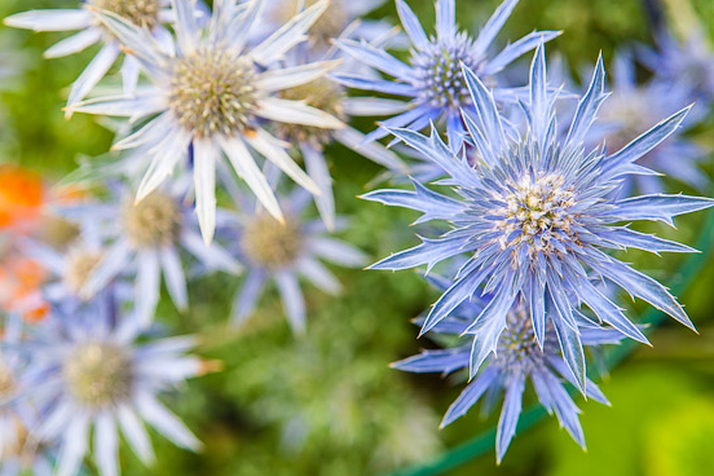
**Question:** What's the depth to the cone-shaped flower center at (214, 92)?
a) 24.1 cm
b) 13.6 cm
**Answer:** a

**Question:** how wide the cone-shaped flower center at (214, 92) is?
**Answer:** 2.0 cm.

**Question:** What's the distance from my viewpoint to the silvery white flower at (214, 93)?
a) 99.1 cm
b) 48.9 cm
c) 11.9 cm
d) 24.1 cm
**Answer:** d

